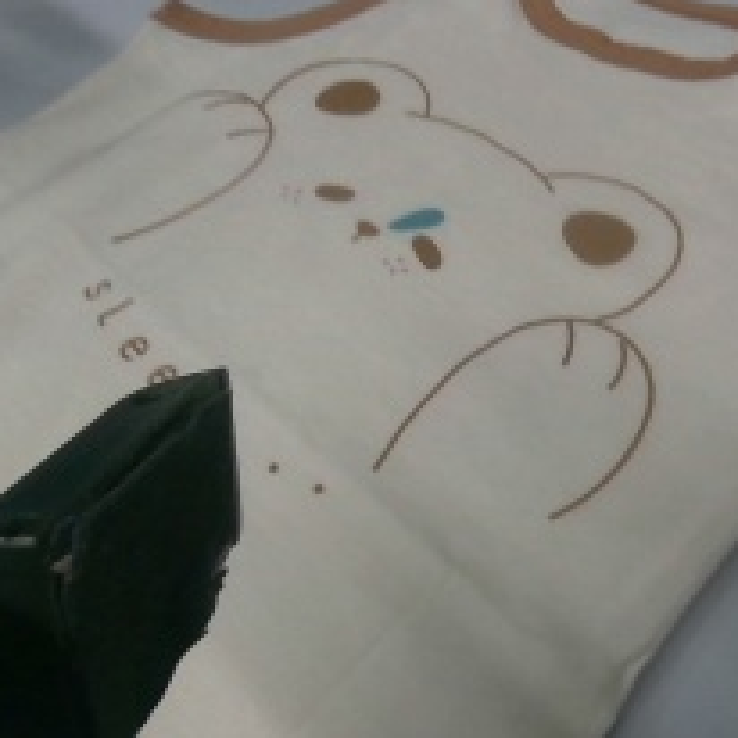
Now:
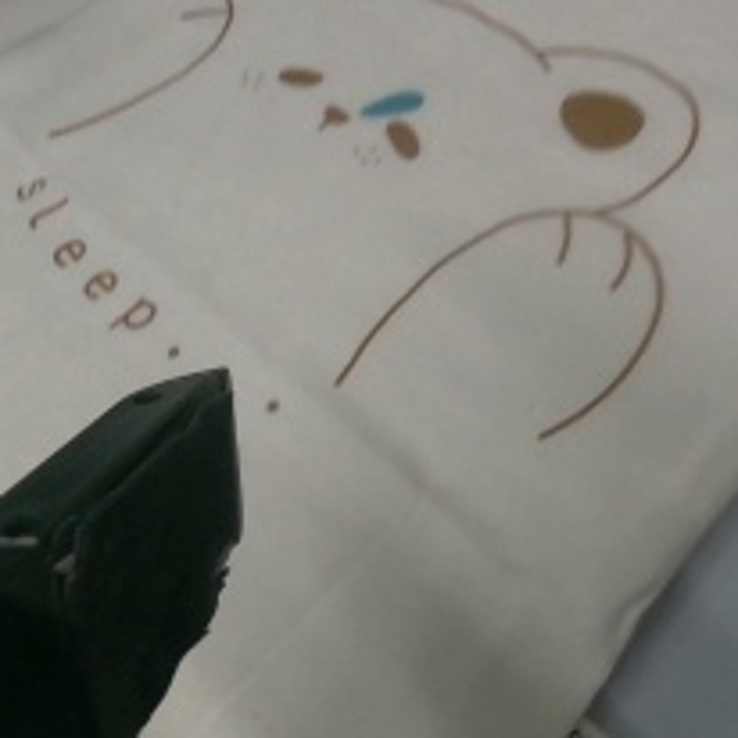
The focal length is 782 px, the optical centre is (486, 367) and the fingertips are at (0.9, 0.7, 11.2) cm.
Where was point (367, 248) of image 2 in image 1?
[397, 349]
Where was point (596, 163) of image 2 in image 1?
[595, 276]
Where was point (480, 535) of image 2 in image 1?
[501, 604]
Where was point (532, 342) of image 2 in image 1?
[542, 434]
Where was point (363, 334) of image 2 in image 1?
[396, 426]
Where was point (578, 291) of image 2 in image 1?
[581, 390]
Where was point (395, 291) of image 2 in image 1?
[423, 388]
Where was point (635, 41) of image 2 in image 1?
[627, 167]
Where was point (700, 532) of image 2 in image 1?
[688, 601]
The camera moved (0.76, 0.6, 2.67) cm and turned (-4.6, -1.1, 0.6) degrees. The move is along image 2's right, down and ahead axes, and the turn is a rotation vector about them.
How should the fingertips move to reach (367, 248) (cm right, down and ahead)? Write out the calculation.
Match in image 1: (397, 349)
Lens distortion: small
Corrected for the turn = (397, 349) rotated by (4.6, 1.1, -0.6) degrees = (411, 287)
Shift in x = 411 − 367 = 44 px
Pixels from centre = 411 − 486 = -75 px
Depth = (focal length × move right − pixels from centre × move ahead) / shift = (782 × 0.76 − (-75) × 2.67) / 44 = (594.32 − (-200.25)) / 44 = 794.57 / 44 = 18.1 cm
Right of the camera = (x − centre x) × depth / focal length = (367 − 486) × 18.1 / 782 = -2.8 cm
Down from the camera = (y − centre y) × depth / focal length = (248 − 367) × 18.1 / 782 = -2.8 cm
Offset = (right, down, depth) − fingertips = (-2.8, -2.8, 18.1) − (0.9, 0.7, 11.2) = (-3.7, -3.5, 6.9) cm
Between the fingers? no
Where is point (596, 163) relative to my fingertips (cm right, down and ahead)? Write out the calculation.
Match in image 1: (595, 276)
Lens distortion: small
Corrected for the turn = (595, 276) rotated by (4.6, 1.1, -0.6) degrees = (611, 210)
Shift in y = 210 − 163 = 47 px
Pixels from centre = 210 − 367 = -157 px
Depth = (focal length × move down − pixels from centre × move ahead) / shift = (782 × 0.6 − (-157) × 2.67) / 47 = (469.2 − (-419.19)) / 47 = 888.39 / 47 = 18.9 cm
Right of the camera = (x − centre x) × depth / focal length = (596 − 486) × 18.9 / 782 = 2.7 cm
Down from the camera = (y − centre y) × depth / focal length = (163 − 367) × 18.9 / 782 = -4.9 cm
Offset = (right, down, depth) − fingertips = (2.7, -4.9, 18.9) − (0.9, 0.7, 11.2) = (1.8, -5.6, 7.7) cm
Between the fingers? no
